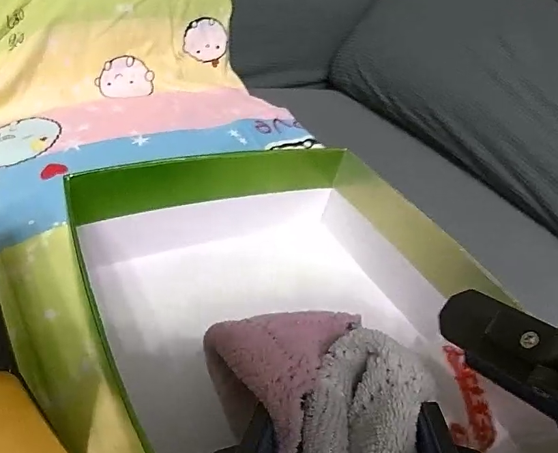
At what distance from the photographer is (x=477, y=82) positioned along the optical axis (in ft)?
1.78

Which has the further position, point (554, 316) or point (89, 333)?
point (554, 316)

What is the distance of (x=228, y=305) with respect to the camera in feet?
0.83

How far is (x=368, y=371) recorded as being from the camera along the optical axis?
109mm

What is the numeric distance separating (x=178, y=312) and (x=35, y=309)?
91 millimetres

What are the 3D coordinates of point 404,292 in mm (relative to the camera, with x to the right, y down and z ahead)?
(84, 44, 273)

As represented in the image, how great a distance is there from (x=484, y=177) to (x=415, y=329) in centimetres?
37.4

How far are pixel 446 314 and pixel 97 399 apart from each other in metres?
0.17

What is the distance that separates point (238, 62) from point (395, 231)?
467mm

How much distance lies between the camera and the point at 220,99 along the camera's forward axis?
0.53 meters

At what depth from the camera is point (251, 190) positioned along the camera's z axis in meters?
0.29

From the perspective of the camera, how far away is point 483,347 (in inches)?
4.16

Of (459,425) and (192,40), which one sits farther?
(192,40)

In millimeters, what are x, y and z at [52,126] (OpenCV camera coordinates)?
(-244, -115, 397)

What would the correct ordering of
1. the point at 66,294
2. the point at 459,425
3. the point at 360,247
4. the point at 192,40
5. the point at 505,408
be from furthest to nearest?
the point at 192,40, the point at 360,247, the point at 66,294, the point at 505,408, the point at 459,425

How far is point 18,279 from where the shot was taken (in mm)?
237

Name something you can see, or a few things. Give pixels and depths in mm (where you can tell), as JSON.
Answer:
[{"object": "grey sofa", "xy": [491, 98], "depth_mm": 529}, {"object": "cartoon-print sheet", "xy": [48, 64], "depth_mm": 433}, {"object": "fluffy cloth", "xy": [286, 357]}, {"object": "open green box", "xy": [204, 166], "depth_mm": 257}]

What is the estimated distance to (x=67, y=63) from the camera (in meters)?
0.45
